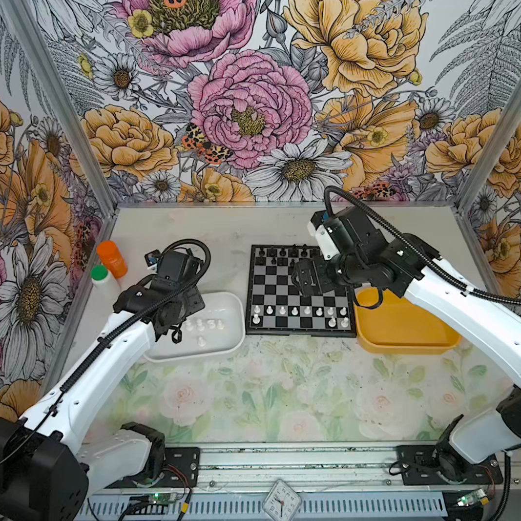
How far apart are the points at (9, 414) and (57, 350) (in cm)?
18.5
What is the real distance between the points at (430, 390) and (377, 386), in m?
0.121
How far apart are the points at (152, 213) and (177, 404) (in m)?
0.644
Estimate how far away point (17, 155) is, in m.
0.838
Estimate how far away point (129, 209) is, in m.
1.261
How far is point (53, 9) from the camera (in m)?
0.837
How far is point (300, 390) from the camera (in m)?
0.863
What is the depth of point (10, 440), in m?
0.395
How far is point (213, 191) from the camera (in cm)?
125.7
